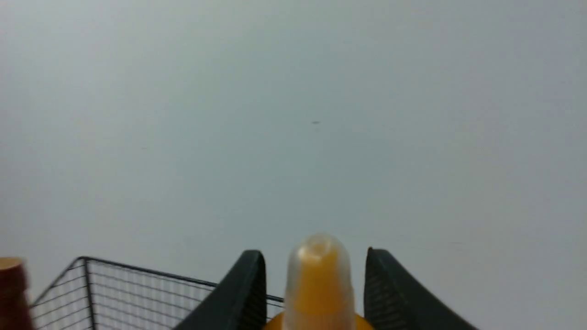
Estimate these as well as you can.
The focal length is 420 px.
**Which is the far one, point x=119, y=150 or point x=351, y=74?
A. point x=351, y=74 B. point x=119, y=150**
B. point x=119, y=150

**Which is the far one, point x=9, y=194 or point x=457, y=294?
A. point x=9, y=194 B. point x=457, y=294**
A. point x=9, y=194

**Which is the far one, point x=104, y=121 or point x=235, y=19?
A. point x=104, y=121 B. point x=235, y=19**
A. point x=104, y=121

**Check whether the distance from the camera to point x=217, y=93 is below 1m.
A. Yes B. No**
A. Yes

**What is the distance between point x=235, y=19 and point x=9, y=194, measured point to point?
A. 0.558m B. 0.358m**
A. 0.558m

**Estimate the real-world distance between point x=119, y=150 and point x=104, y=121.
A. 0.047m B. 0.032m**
A. 0.047m

